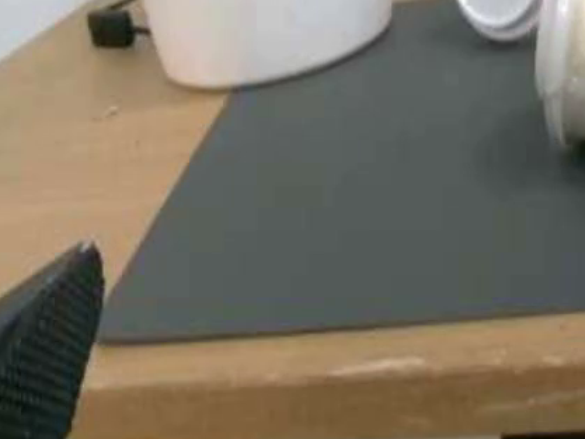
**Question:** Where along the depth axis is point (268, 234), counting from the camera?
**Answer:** 12.0 inches

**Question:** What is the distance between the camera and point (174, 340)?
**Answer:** 10.1 inches

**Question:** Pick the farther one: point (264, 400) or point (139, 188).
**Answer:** point (139, 188)

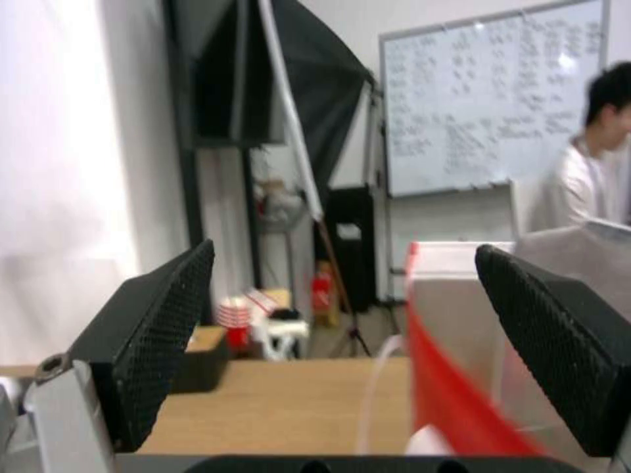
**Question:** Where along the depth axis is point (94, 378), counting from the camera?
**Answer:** 2.8 inches

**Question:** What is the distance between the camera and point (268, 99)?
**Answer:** 46.6 inches

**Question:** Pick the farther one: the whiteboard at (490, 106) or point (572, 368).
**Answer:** the whiteboard at (490, 106)

